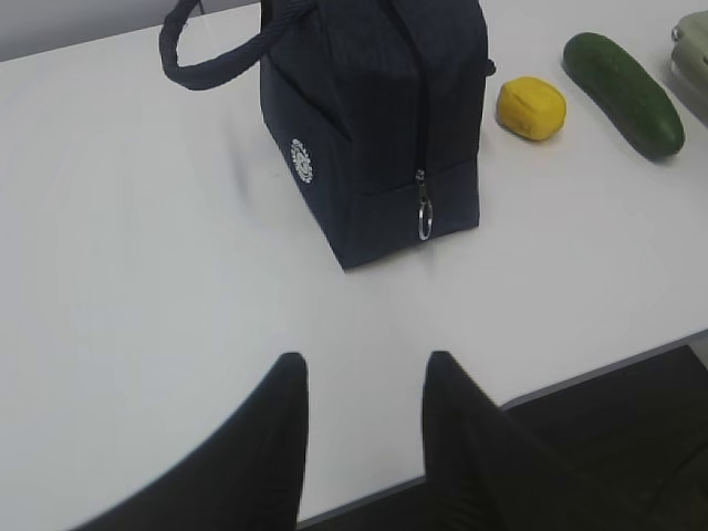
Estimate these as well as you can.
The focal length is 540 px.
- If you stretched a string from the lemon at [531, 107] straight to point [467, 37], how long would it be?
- Around 188 millimeters
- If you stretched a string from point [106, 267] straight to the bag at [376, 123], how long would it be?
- Around 277 millimeters
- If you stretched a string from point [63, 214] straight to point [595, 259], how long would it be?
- Around 475 millimeters
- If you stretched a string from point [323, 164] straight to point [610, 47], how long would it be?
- Around 335 millimeters
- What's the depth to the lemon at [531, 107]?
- Around 511 millimeters
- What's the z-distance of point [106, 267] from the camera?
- Around 474 millimeters
